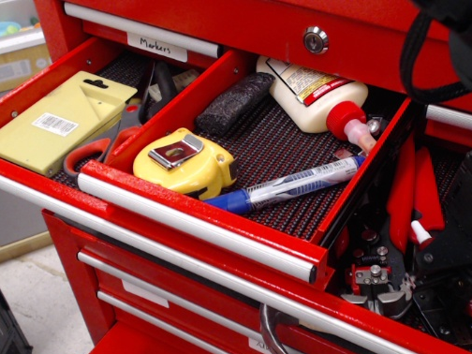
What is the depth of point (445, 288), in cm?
36.2
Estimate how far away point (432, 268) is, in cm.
30.8
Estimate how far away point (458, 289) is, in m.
0.332
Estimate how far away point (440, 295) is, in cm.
36.9
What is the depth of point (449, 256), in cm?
31.4
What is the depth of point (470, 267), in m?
0.327
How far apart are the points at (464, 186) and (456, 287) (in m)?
0.060
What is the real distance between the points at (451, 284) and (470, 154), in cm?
7.9
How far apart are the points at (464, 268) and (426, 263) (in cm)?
3.2
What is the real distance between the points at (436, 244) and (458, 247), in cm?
1.2
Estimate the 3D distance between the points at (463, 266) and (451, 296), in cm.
2.5
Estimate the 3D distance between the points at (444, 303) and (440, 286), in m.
0.012
